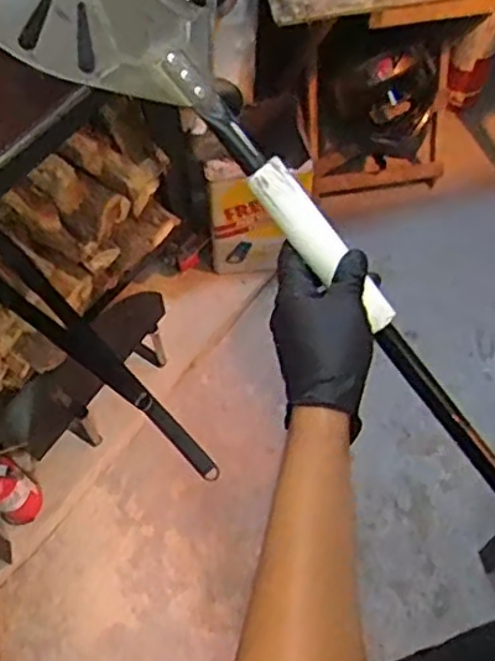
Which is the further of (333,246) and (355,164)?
(355,164)

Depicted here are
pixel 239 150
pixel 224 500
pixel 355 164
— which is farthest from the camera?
pixel 355 164

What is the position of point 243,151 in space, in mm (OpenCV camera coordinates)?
(-4, -133, 548)

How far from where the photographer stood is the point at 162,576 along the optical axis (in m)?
1.535

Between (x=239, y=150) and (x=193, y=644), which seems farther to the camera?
(x=193, y=644)

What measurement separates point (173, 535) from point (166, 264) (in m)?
0.655

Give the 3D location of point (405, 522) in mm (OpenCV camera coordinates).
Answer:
(350, 431, 1622)

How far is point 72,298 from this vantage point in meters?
1.430

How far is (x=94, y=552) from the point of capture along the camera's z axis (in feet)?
5.105

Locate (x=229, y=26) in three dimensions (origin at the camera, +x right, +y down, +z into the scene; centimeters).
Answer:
(-4.2, -66.1, 160.3)

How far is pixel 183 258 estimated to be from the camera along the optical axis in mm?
1778

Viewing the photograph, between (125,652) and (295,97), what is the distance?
1327 millimetres

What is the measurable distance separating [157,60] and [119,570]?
125.8 cm

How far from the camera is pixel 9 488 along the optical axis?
1352 millimetres

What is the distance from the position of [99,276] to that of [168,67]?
0.978 meters

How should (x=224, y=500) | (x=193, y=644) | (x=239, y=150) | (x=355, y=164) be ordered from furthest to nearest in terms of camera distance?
(x=355, y=164), (x=224, y=500), (x=193, y=644), (x=239, y=150)

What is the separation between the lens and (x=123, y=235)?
5.030 ft

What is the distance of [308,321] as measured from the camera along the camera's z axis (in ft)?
1.683

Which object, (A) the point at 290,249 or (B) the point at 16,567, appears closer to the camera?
(A) the point at 290,249

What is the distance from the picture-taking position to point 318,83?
1775mm

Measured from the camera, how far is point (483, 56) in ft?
6.846

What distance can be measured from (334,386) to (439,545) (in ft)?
4.108

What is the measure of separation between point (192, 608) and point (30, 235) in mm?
831
